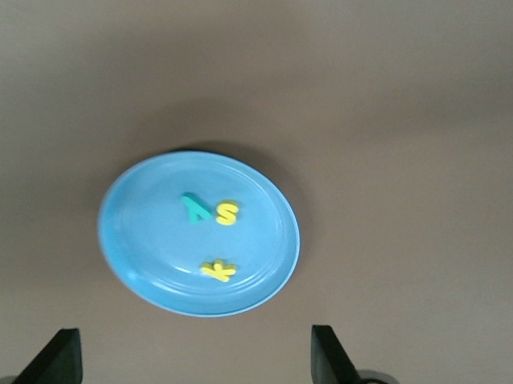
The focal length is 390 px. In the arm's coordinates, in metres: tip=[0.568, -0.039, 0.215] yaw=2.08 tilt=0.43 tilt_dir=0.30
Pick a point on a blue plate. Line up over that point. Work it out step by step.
Blue plate: pixel (198, 257)
Where the gripper would land: (233, 138)
Offset right in the image ≈ -0.037 m
Offset up in the image ≈ -0.133 m
Image right, in the arm's axes = (cos(yaw), sin(yaw)) = (cos(2.08), sin(2.08)) = (-0.487, 0.873)
Image up, in the arm's axes = (-sin(yaw), cos(yaw)) = (-0.873, -0.487)
Move = offset right × image right + offset up × image up = -0.037 × (-0.487, 0.873) + (-0.133) × (-0.873, -0.487) = (0.134, 0.032) m
Goal = tip + move = (0.568, -0.039) + (0.134, 0.032) = (0.702, -0.007) m
Distance to move = √(0.134² + 0.032²) = 0.138 m
Lined up before moving (within 0.02 m)? 0.138 ≥ 0.02, so no
